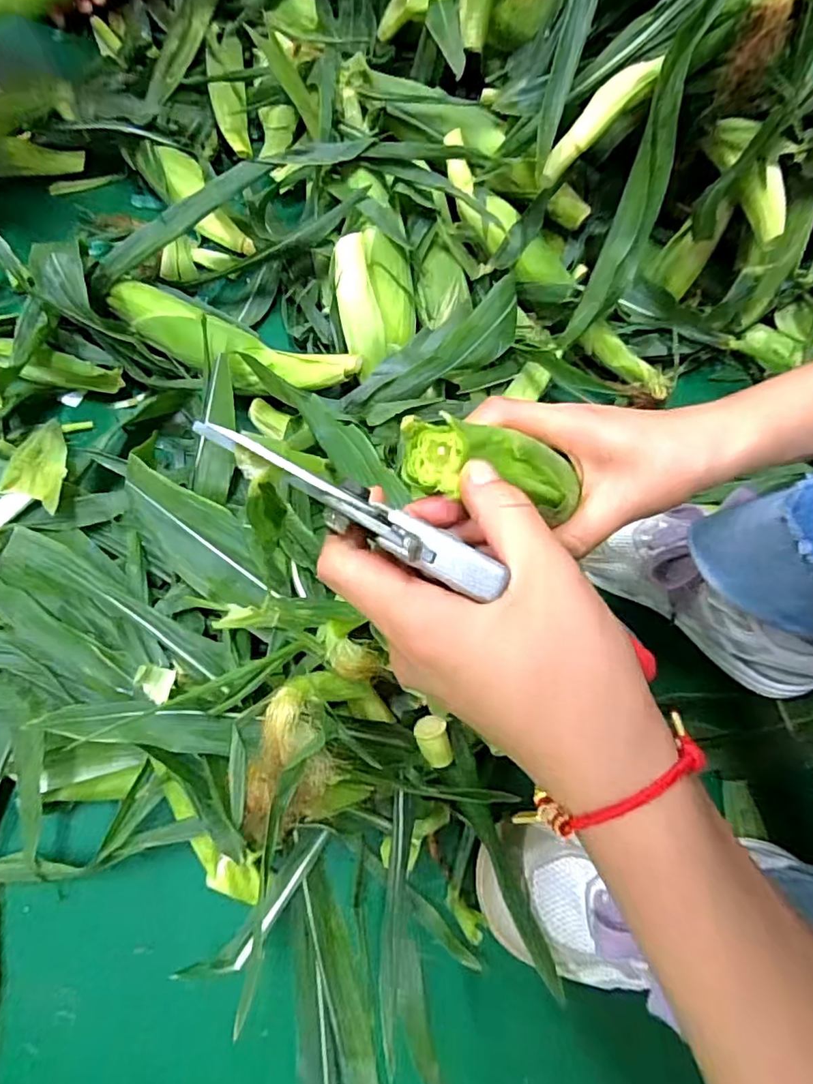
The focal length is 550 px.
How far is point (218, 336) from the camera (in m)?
0.525
